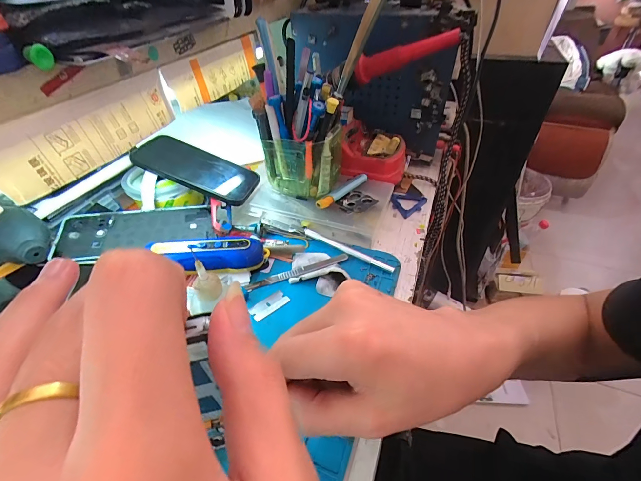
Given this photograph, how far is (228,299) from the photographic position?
113 mm

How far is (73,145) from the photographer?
0.731 feet

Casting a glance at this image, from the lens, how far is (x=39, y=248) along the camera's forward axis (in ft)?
0.924

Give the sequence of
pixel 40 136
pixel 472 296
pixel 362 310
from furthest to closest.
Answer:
pixel 472 296 > pixel 40 136 > pixel 362 310

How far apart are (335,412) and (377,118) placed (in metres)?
0.435

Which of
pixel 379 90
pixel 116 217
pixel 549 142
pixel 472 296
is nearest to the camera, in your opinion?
pixel 116 217

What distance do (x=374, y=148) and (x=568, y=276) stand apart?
5.382 feet

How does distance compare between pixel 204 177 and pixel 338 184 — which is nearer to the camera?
pixel 204 177

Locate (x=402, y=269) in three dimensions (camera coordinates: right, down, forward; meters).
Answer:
(0.091, 0.032, 0.352)

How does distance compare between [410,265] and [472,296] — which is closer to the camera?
[410,265]

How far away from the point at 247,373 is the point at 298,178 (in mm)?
310

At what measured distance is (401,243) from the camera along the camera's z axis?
15.07 inches

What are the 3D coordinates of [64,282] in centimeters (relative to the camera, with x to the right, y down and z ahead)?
(-9.8, 1.6, 12.2)

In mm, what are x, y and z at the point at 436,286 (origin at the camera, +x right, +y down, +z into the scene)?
(378, 150, 1027)

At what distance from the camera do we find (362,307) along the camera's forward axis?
0.551 ft

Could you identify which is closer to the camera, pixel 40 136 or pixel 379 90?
pixel 40 136

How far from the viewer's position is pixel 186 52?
0.303 m

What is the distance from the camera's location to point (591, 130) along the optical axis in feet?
5.623

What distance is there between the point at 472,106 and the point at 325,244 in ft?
1.601

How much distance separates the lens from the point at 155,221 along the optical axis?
0.365 metres

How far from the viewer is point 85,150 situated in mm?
230

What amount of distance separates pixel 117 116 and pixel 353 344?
9.80 inches

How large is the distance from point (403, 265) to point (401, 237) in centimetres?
4.9
